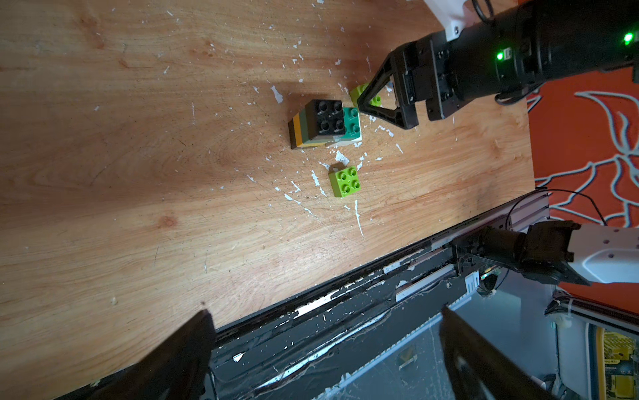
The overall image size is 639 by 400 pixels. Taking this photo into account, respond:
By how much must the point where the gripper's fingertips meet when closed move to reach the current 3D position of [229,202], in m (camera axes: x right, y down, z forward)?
(-0.102, -0.041, 0.149)

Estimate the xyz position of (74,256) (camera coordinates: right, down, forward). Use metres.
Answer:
(-0.212, 0.050, 0.190)

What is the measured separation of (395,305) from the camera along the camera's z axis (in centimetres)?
35.4

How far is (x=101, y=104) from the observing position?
0.647 feet

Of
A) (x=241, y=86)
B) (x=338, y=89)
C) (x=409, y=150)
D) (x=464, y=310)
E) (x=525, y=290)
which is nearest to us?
(x=241, y=86)

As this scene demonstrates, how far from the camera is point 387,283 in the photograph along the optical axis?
13.69 inches

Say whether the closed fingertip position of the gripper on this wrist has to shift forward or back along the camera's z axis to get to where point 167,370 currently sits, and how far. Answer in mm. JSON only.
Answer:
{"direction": "back", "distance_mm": 22}

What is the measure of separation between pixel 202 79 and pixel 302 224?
185 mm

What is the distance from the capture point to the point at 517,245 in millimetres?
392

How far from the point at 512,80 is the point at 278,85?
0.743 feet

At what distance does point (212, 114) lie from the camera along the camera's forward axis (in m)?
0.237

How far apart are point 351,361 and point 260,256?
0.197m

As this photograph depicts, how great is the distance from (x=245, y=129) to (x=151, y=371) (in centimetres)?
22.2

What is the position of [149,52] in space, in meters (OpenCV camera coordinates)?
(-0.166, -0.126, 0.213)

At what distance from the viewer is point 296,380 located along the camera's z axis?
0.915 ft

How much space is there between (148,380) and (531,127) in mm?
808

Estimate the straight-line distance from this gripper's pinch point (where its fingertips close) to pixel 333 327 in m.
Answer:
0.242

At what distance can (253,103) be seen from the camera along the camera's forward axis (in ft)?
0.838

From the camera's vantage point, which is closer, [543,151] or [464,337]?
[464,337]

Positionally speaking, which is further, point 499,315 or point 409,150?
point 499,315

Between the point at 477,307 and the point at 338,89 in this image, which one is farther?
the point at 477,307

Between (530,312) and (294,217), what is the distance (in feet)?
2.135

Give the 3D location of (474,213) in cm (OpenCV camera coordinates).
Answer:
(30.0, 3.7, 44.5)

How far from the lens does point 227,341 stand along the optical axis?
24.6cm

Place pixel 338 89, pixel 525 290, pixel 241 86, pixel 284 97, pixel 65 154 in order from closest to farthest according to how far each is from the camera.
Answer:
pixel 65 154
pixel 241 86
pixel 284 97
pixel 338 89
pixel 525 290

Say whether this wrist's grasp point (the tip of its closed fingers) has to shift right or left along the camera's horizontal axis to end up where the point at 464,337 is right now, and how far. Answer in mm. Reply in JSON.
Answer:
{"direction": "right", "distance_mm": 46}

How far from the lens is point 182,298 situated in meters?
0.225
